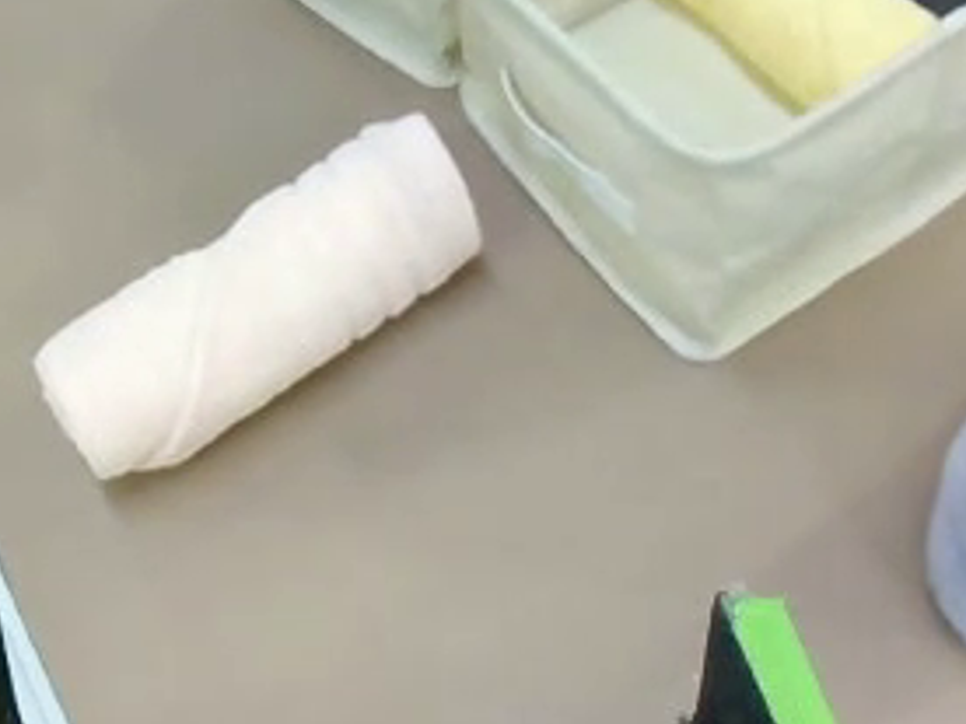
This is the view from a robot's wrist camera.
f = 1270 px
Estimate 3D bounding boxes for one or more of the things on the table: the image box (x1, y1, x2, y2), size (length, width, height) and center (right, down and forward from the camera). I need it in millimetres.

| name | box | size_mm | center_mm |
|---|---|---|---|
| white rolled towel | [35, 112, 480, 479] | [214, 65, 75] | [-97, -19, 590] |

